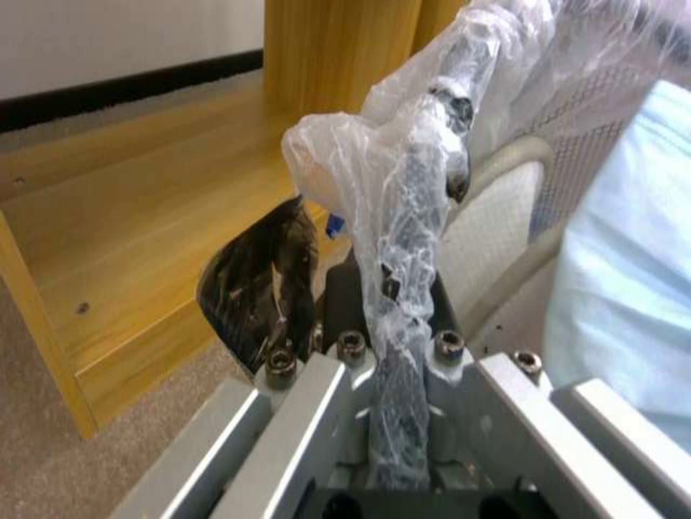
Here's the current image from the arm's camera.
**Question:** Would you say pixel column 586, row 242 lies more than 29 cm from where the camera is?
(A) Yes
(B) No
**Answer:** B

